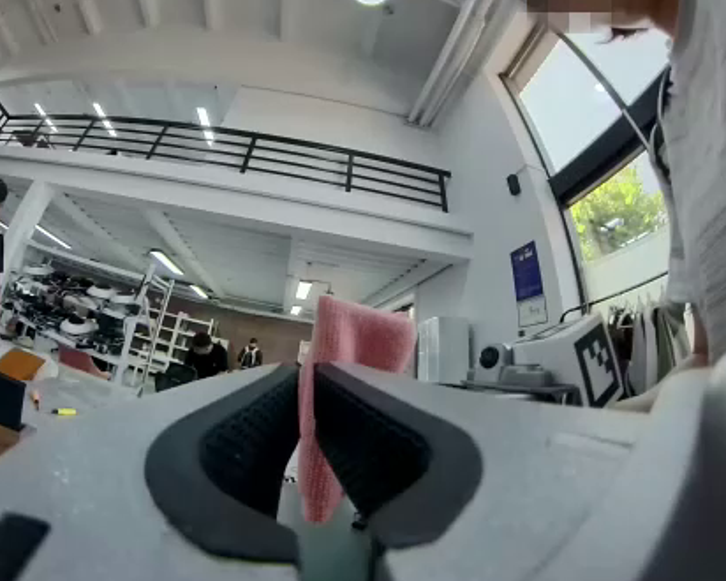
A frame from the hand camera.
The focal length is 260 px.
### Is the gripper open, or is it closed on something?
Closed on a pink cloth.

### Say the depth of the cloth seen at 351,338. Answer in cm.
14 cm

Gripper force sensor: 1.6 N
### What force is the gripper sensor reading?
1.6 N

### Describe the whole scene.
A gripper with dark jaws holds a piece of pink fabric above a pale tabletop in a large, white-walled indoor space. An upper level with a black railing runs across the back, with cluttered shelves and a couple of people below it. On the right, someone in a light top stands close by, near tall windows and a row of hanging clothes.

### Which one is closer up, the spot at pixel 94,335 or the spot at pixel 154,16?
the spot at pixel 94,335

